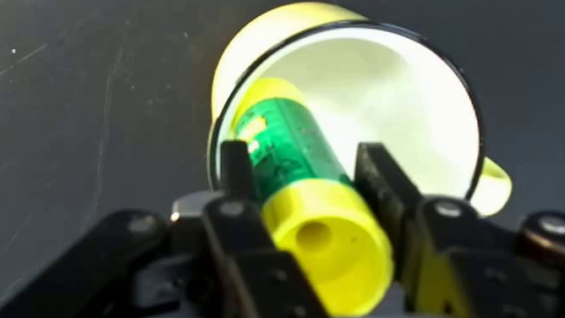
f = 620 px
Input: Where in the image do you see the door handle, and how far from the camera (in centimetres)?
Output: I can't see the door handle here.
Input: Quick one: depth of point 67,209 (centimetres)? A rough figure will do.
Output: roughly 31cm
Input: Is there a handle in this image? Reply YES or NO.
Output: YES
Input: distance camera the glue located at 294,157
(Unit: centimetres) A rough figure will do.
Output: roughly 17cm
